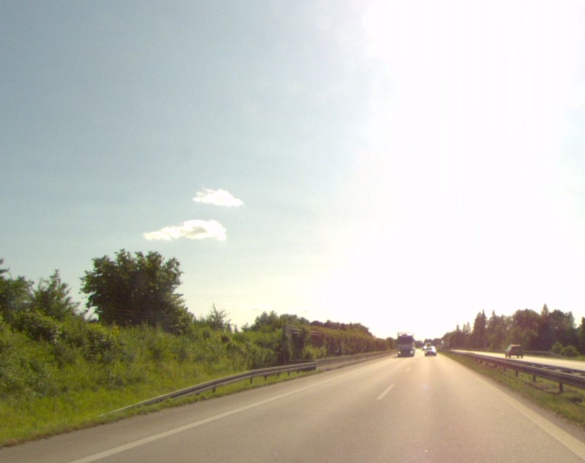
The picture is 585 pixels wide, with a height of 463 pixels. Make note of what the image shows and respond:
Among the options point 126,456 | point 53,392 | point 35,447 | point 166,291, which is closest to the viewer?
point 126,456

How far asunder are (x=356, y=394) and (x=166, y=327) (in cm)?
1657

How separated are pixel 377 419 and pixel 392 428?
1.35 metres

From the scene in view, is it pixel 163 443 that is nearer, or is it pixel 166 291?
pixel 163 443

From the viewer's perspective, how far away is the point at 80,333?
22.0 meters

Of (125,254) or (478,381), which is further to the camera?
(125,254)

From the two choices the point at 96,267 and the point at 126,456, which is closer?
the point at 126,456

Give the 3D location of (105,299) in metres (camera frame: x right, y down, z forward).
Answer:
(-8.74, 3.63, 28.62)

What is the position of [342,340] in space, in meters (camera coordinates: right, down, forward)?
(5.36, 11.24, 53.93)

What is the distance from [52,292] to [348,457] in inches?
762

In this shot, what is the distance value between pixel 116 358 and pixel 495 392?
48.5ft

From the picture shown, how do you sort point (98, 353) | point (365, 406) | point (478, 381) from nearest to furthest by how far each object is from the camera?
point (365, 406) < point (478, 381) < point (98, 353)

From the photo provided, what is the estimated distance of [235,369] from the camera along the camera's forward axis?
3097 centimetres

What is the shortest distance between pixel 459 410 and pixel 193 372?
55.7 feet

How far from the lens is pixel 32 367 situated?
17.7 meters

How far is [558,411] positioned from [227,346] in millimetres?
26828

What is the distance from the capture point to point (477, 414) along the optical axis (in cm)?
1055

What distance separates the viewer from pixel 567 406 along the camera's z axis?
10.5m

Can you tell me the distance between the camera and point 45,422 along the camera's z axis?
14976mm

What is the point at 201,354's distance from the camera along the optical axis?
28866 millimetres

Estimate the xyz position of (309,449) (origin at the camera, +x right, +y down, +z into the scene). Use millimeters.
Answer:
(253, 3554, 8225)

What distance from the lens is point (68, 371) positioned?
1870cm

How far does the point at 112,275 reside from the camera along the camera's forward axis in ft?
93.3
